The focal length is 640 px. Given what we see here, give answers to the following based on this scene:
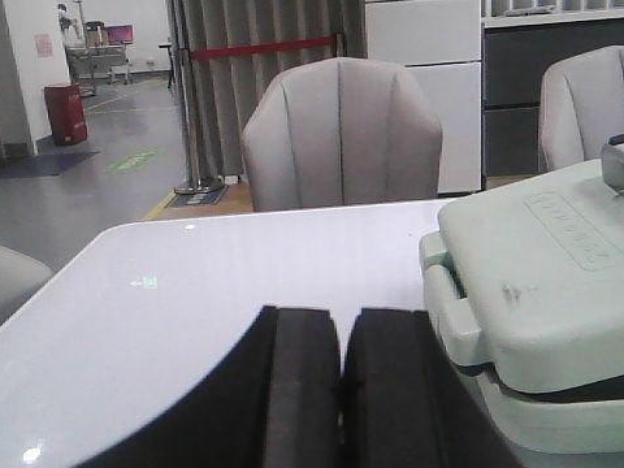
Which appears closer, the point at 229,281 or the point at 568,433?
the point at 568,433

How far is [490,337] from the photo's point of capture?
1.225ft

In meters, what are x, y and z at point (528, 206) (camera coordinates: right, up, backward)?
(0.174, 0.022, -0.505)

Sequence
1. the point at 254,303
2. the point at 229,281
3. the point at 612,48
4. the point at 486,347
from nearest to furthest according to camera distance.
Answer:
the point at 486,347
the point at 254,303
the point at 229,281
the point at 612,48

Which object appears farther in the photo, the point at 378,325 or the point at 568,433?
the point at 568,433

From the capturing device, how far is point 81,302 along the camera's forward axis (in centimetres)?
71.6

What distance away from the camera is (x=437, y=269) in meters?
0.498

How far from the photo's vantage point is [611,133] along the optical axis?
1369 mm

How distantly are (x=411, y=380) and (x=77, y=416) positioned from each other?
470 millimetres

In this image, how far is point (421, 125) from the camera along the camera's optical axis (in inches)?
60.55

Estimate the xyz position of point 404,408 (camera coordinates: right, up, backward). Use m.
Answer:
(0.012, -0.023, -0.086)

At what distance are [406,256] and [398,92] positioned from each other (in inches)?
36.82

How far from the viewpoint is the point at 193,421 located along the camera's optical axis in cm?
8.1

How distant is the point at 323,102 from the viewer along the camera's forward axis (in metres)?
1.663

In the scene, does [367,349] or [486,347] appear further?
[486,347]

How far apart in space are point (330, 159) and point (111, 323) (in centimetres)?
110.4

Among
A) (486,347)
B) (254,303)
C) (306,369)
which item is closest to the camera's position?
(306,369)

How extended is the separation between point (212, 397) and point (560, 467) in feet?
1.209

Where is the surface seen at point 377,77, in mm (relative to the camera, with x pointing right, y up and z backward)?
(169, 403, -1620)

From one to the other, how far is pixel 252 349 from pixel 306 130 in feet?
5.228

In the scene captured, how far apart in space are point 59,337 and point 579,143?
1114 millimetres

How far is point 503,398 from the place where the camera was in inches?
14.50

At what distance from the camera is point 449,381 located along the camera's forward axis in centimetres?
9.3
